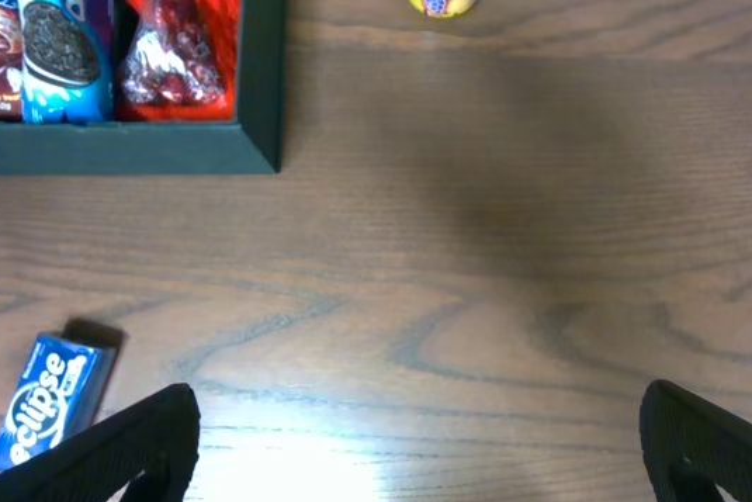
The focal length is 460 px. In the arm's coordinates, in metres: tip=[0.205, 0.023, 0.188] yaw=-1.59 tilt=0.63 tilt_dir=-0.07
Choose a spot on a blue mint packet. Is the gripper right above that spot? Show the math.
Blue mint packet: at (54, 402)
Where the gripper would land: (401, 369)
Offset right in the image ≈ -0.198 m
Offset up in the image ≈ -0.019 m
Image right, in the arm's axes = (cos(yaw), sin(yaw)) = (cos(-1.59), sin(-1.59)) = (-0.019, -1.000)
Image up, in the arm's axes = (-sin(yaw), cos(yaw)) = (1.000, -0.019)
Move = offset right × image right + offset up × image up = -0.198 × (-0.019, -1.000) + (-0.019) × (1.000, -0.019) = (-0.015, 0.198) m
Goal = tip + move = (0.205, 0.023) + (-0.015, 0.198) = (0.190, 0.221) m
Distance to move = √((-0.015)² + 0.198²) = 0.199 m
Lined up (within 0.02 m)? 0.199 ≥ 0.02, so no
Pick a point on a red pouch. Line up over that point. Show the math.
Red pouch: at (179, 68)
Where the gripper would land: (401, 369)
Offset right in the image ≈ -0.136 m
Offset up in the image ≈ 0.177 m
Image right, in the arm's axes = (cos(yaw), sin(yaw)) = (cos(-1.59), sin(-1.59)) = (-0.019, -1.000)
Image up, in the arm's axes = (-sin(yaw), cos(yaw)) = (1.000, -0.019)
Move = offset right × image right + offset up × image up = -0.136 × (-0.019, -1.000) + 0.177 × (1.000, -0.019) = (0.180, 0.133) m
Goal = tip + move = (0.205, 0.023) + (0.180, 0.133) = (0.385, 0.156) m
Distance to move = √(0.180² + 0.133²) = 0.224 m
Lined up before the move (within 0.02 m)? 0.224 ≥ 0.02, so no
